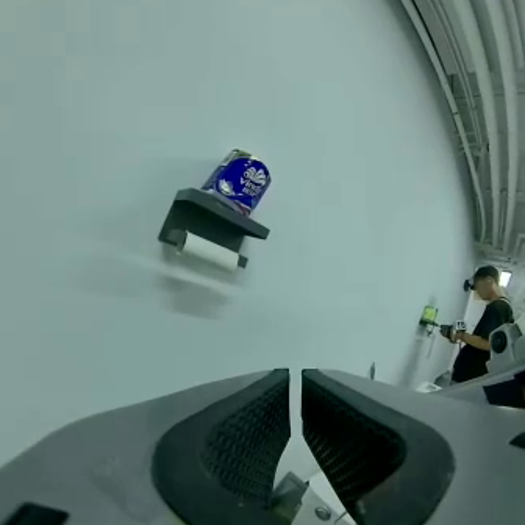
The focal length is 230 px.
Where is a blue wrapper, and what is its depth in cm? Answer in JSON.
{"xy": [241, 183], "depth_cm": 38.7}
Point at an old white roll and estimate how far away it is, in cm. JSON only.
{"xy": [210, 255], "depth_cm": 37.2}
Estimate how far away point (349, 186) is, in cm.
74.0
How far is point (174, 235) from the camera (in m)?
0.368
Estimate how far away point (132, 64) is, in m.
0.295
